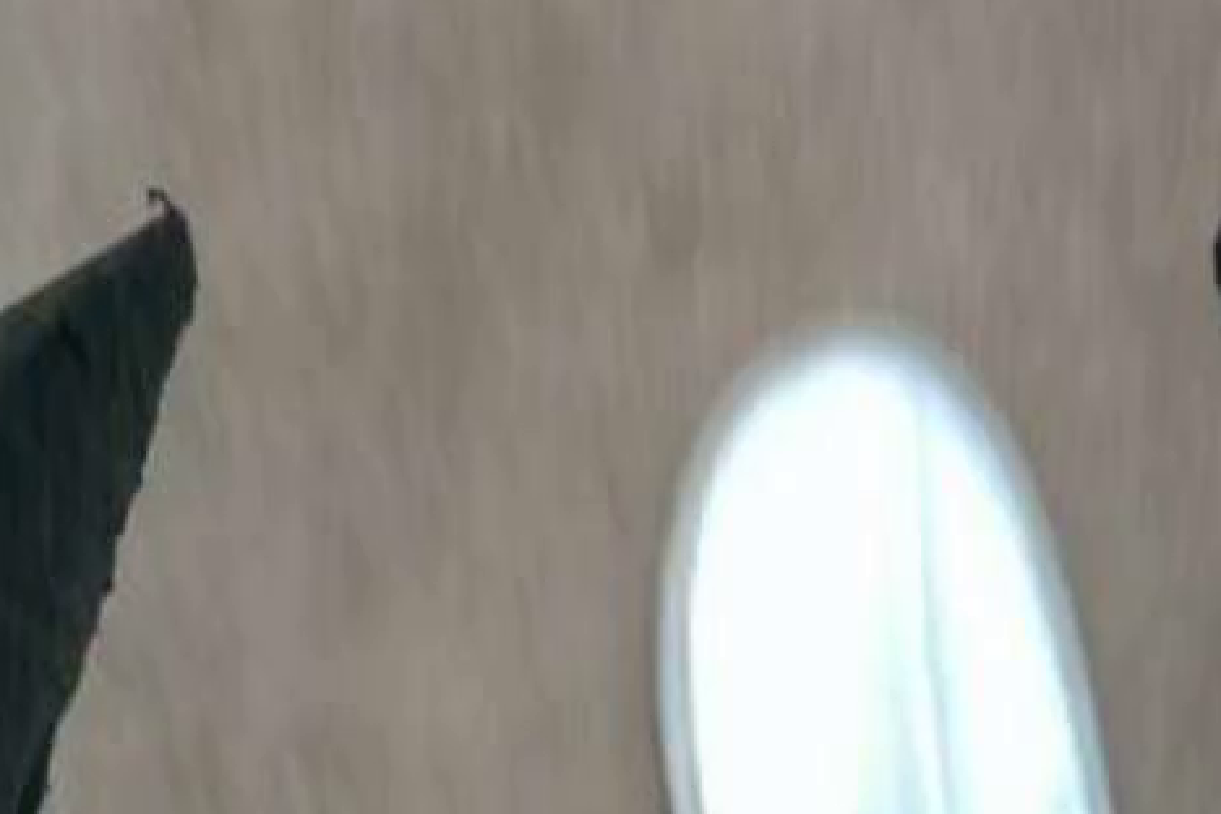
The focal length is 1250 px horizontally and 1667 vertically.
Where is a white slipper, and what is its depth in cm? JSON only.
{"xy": [883, 750], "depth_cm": 31.9}
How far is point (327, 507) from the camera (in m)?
0.371
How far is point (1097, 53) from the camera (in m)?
0.408
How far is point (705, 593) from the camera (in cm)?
33.3
